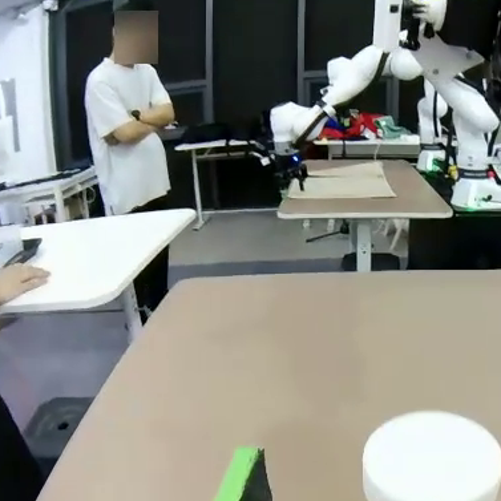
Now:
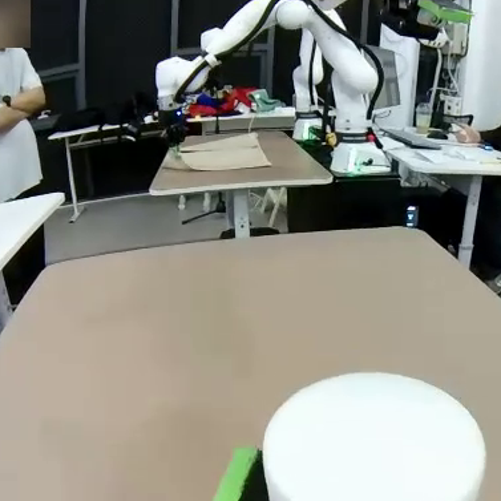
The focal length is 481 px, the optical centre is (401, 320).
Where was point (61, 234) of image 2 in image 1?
[185, 241]
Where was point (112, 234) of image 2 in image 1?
[236, 245]
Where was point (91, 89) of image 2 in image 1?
[218, 104]
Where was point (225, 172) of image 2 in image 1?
[349, 200]
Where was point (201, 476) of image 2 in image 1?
[307, 476]
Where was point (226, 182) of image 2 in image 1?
[350, 211]
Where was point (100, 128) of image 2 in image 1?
[227, 143]
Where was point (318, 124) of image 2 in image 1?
[441, 156]
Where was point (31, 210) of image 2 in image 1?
[162, 224]
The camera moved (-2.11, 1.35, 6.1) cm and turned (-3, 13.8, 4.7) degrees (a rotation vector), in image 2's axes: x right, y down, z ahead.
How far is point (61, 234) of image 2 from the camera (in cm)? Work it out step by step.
Match in image 1: (185, 241)
Lens distortion: too large to triangulate
Estimated depth ≈ 307.8 cm
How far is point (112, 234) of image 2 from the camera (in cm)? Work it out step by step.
Match in image 1: (236, 245)
Lens distortion: too large to triangulate
Estimated depth ≈ 307.8 cm
